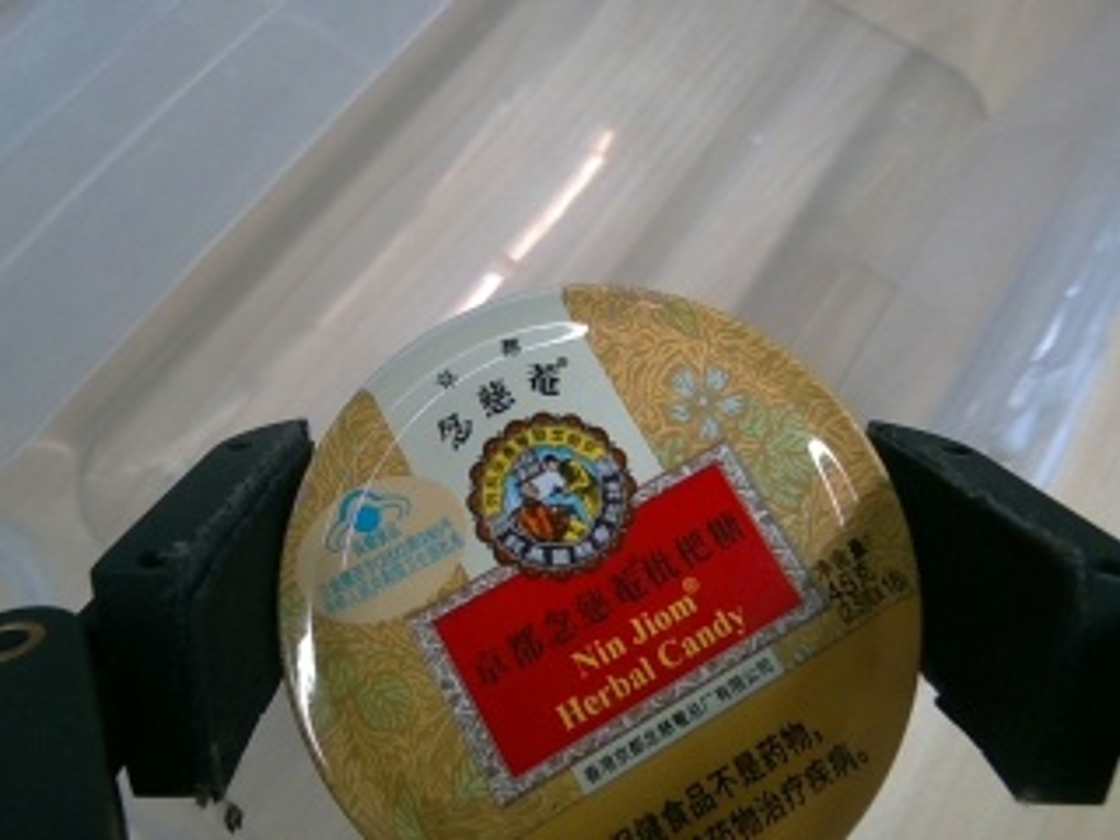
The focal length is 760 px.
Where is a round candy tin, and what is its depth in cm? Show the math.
Pixel: (603, 589)
Endpoints: (285, 563), (911, 563)
Apparent size = 911 - 285 = 626 px
Real size ≈ 6.6 cm
Depth = focal length * real size / apparent size = 760 * 6.6 / 626 = 8.0 cm
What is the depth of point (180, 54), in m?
0.271
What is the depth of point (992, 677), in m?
0.076
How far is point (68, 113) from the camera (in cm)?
26.2
